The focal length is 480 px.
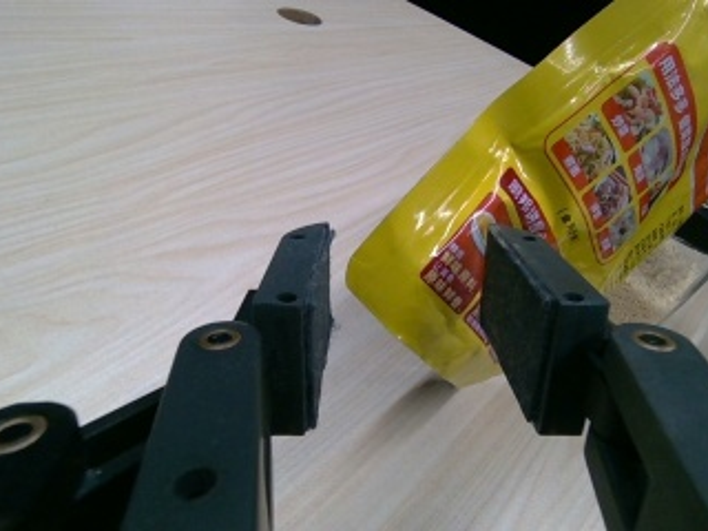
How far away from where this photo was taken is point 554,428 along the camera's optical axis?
3.17 inches

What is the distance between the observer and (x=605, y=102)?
0.398ft

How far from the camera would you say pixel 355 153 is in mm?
341

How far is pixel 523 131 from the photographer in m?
0.111

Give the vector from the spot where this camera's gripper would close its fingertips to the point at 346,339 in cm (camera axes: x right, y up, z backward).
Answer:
(-1.8, -3.2, -10.8)

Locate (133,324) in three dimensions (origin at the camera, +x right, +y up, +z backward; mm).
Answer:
(-89, -24, -199)

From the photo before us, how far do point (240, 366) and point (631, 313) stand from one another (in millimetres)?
248

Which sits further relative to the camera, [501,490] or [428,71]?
[428,71]

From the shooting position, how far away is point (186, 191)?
0.877ft

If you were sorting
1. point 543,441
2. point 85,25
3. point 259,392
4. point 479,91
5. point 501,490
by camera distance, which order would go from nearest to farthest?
1. point 259,392
2. point 501,490
3. point 543,441
4. point 85,25
5. point 479,91

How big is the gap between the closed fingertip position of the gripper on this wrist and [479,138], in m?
0.036

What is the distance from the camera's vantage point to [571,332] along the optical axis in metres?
0.074

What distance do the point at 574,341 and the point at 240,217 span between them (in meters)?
0.214

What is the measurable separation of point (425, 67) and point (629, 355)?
1.638 ft

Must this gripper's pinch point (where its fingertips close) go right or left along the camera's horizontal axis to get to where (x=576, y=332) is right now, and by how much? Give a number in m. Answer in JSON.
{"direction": "right", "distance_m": 0.020}

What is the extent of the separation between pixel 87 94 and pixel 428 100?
0.909 ft

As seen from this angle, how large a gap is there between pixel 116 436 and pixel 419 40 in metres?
0.596

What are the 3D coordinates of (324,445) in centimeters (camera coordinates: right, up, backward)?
(-1.1, -6.8, -18.1)

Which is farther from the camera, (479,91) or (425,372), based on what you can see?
(479,91)

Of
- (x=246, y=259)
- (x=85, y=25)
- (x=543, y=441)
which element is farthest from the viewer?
(x=85, y=25)

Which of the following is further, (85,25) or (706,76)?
(85,25)

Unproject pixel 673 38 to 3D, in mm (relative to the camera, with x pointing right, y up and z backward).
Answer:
(83, 59, -120)

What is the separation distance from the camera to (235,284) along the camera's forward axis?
0.228 m

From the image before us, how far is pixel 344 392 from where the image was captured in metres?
0.199

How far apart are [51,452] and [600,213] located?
0.137 meters

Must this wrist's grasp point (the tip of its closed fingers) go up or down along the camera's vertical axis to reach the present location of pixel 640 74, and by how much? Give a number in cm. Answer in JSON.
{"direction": "up", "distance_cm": 5.2}

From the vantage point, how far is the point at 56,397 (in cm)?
17.1
